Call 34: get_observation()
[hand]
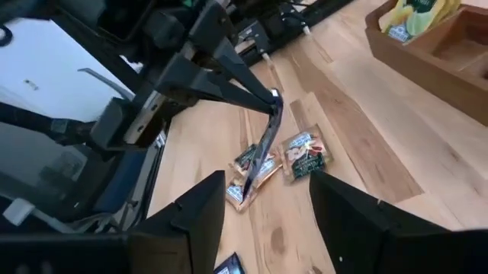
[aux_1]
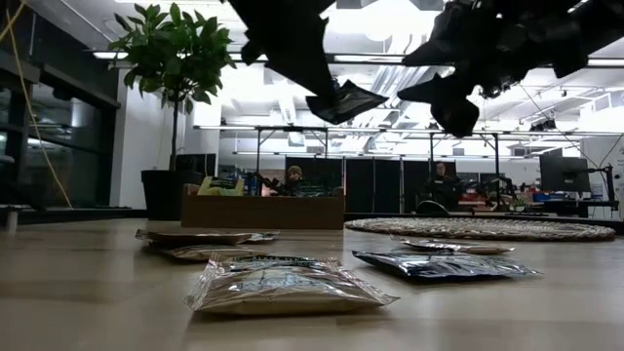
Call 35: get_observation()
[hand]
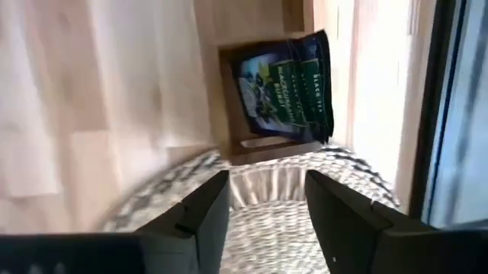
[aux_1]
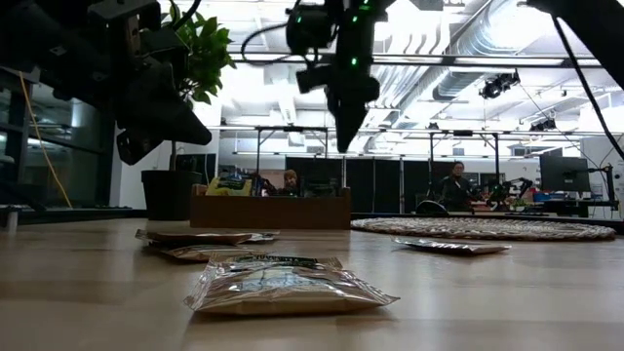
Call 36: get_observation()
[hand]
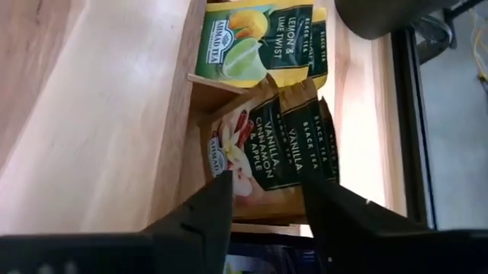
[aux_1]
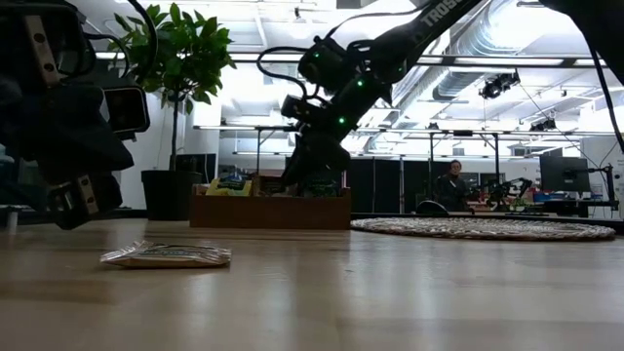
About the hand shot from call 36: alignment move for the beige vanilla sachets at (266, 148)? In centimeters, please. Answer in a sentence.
The sideways and vertical offset from the gripper's axis to the beige vanilla sachets at (266, 148) is 0.1 centimeters left and 0.5 centimeters up.

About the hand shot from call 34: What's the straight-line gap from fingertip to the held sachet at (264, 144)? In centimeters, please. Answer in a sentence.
The gap from the gripper tips to the held sachet at (264, 144) is around 6.8 centimeters.

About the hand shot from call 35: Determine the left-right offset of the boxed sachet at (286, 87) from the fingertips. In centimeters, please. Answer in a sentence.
The sideways correction needed to align the end effector with the boxed sachet at (286, 87) is 1.3 centimeters right.

